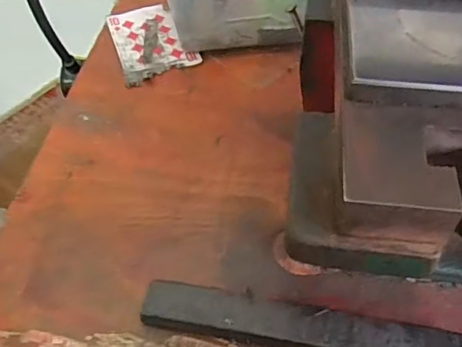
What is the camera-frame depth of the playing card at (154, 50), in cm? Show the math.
Edge pixels: (124, 81), (201, 55)
True size across the line of sight ≈ 6.3 cm
Size in the image = √((201 - 124)² + (81 - 55)²) = 81 px
Focal length ≈ 520 px
Distance from the camera = focal length · true size / size in the image = 520 · 6.3 / 81 = 40.4 cm
